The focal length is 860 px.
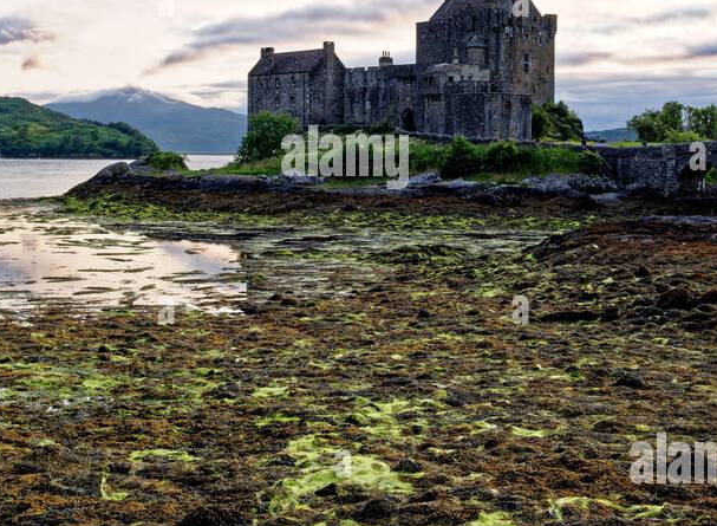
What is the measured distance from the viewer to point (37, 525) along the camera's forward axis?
28.4 ft

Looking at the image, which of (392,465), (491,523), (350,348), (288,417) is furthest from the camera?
(350,348)

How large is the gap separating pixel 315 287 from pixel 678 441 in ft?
56.1

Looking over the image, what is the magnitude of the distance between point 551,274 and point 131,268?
625 inches

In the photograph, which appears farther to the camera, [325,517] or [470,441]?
[470,441]

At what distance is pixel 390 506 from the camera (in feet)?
30.0

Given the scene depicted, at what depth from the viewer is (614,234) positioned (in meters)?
34.9

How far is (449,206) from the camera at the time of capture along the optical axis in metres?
60.5

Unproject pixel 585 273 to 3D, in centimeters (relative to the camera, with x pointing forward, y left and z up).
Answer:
(2718, -708, -31)

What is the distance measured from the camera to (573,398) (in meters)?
13.8

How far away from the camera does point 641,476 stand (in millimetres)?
10023

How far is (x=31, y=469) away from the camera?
10.4m

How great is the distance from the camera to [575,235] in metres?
35.7

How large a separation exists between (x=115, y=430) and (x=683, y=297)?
14502mm

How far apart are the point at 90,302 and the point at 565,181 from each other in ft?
152

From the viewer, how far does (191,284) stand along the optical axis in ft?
94.0

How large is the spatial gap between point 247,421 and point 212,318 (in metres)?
9.30

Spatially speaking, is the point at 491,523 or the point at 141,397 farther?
the point at 141,397

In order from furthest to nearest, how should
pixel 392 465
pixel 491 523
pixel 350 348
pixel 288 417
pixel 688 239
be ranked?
pixel 688 239, pixel 350 348, pixel 288 417, pixel 392 465, pixel 491 523

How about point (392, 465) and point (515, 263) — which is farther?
point (515, 263)

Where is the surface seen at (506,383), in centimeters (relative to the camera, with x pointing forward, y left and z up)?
(1493, -252, -204)

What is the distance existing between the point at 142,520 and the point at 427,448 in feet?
12.9

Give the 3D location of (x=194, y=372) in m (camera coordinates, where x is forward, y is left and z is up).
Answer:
(15.83, 2.99, -1.99)
